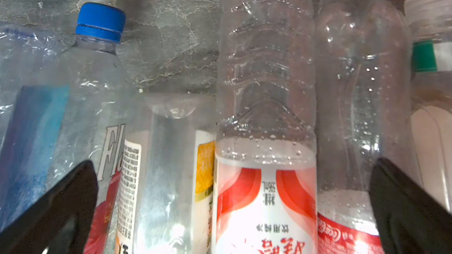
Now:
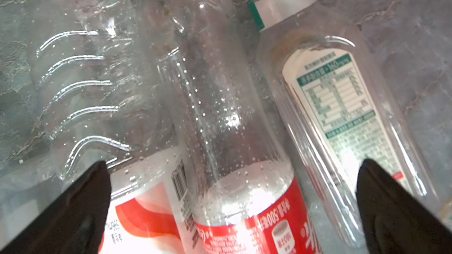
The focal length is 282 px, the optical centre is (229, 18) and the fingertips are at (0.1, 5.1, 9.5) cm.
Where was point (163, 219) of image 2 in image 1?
[310, 201]
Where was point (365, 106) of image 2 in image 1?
out of view
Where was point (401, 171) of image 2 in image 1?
out of view
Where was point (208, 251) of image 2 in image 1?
[331, 248]
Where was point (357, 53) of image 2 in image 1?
out of view
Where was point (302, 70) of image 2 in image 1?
out of view
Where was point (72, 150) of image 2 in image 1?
[246, 102]
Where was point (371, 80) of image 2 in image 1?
out of view
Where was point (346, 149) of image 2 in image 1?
out of view
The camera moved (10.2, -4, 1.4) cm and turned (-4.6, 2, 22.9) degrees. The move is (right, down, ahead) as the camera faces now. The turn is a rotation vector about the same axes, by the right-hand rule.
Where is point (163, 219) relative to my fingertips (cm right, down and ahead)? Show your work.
Same point in image 1: (310, 201)
Lens distortion: small
Without the rotation = (310, 201) rotated by (4.6, -2, -22.9) degrees = (353, 128)
Parallax in x = 353 - 163 = 190 px
Pixels from centre = 353 - 229 = 124 px
Depth = (focal length * move right - pixels from centre * move ahead) / parallax = (282 * 10.2 - 124 * 1.4) / 190 = (2876.4 - 173.6) / 190 = 2702.8 / 190 = 14.2 cm
Right of the camera ~ -3.4 cm
Down from the camera ~ 9.4 cm
Offset = (right, down, depth) - fingertips = (-3.4, 9.4, 14.2) - (0.1, 5.1, 9.5) = (-3.5, 4.3, 4.7) cm
Between the fingers? no
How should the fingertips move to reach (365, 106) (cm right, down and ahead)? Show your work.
Same point in image 1: out of view, so can't triangulate
Depth by eye ~ 14.1 cm
Right of the camera ~ 6.8 cm
Down from the camera ~ 4.1 cm
Offset = (right, down, depth) - fingertips = (6.8, 4.1, 14.1) - (0.1, 5.1, 9.5) = (6.7, -1.0, 4.6) cm
Between the fingers? no
